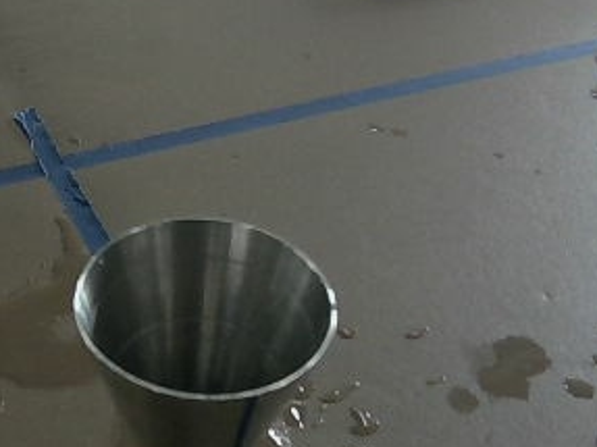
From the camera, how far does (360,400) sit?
0.312 m

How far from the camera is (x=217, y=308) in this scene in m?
0.199

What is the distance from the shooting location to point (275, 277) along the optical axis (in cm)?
19.2

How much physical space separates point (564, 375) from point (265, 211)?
12.5 cm

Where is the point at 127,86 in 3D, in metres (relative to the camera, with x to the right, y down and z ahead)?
(-0.076, -0.061, 0.433)

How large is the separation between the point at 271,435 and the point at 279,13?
26.4 cm

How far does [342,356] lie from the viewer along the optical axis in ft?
1.068

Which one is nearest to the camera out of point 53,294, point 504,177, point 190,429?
point 190,429

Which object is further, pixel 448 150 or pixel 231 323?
pixel 448 150

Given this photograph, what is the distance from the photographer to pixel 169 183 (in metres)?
0.384

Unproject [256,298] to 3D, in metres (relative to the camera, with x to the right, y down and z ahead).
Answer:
(-0.008, 0.015, 0.195)

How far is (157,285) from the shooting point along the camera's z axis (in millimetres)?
194

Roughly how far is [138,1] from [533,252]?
0.774ft

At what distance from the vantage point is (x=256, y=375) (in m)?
0.199

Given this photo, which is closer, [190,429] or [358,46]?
[190,429]

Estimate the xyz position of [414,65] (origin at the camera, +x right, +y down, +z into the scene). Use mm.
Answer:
(54, -74, 474)

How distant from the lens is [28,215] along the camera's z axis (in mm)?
359

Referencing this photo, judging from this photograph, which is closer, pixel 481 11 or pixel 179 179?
pixel 179 179

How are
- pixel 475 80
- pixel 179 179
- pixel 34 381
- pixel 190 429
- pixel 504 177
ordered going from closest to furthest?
pixel 190 429
pixel 34 381
pixel 179 179
pixel 504 177
pixel 475 80

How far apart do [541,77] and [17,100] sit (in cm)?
24.4

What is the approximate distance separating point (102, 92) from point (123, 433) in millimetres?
187

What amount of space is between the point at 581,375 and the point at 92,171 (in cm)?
19.7

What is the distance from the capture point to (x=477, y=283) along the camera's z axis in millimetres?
363
